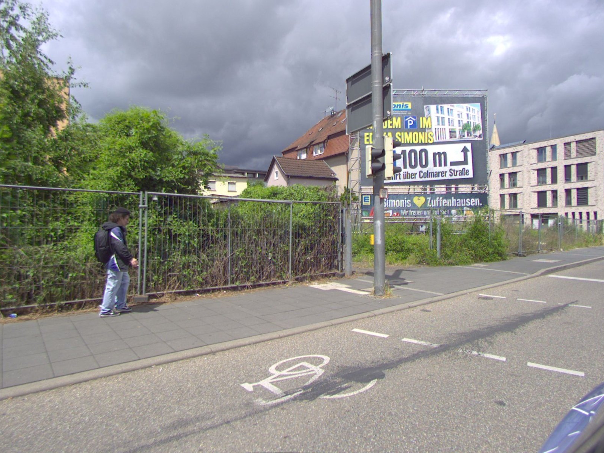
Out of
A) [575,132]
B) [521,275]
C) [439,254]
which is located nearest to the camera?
[521,275]

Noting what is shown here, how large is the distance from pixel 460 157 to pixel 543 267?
6862 millimetres

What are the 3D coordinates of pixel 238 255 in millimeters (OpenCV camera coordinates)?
(-1374, 608, 8053)

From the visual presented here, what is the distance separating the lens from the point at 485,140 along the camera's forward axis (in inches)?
702

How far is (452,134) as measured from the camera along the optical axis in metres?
17.5

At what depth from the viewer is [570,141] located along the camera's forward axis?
56688 mm

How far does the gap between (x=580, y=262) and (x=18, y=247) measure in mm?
17362

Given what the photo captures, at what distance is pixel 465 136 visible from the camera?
57.9 feet

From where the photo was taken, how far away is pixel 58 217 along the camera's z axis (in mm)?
7876

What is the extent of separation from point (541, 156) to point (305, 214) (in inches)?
2560

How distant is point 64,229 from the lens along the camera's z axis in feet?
26.2

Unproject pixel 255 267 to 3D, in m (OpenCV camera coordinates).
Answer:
(-1.05, 0.88, 8.36)

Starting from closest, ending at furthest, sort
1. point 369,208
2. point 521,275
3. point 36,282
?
point 36,282 < point 521,275 < point 369,208

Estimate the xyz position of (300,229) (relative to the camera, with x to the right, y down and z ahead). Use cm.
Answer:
(-5, 7, 949)

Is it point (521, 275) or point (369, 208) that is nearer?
point (521, 275)

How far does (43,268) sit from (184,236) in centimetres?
246

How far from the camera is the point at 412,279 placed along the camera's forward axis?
391 inches

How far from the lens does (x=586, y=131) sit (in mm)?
54848

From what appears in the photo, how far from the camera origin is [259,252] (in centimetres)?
842

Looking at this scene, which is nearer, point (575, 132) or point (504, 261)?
point (504, 261)

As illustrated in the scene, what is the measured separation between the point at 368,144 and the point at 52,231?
6.56m

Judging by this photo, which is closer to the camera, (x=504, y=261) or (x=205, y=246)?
(x=205, y=246)

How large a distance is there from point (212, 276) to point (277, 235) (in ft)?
6.45
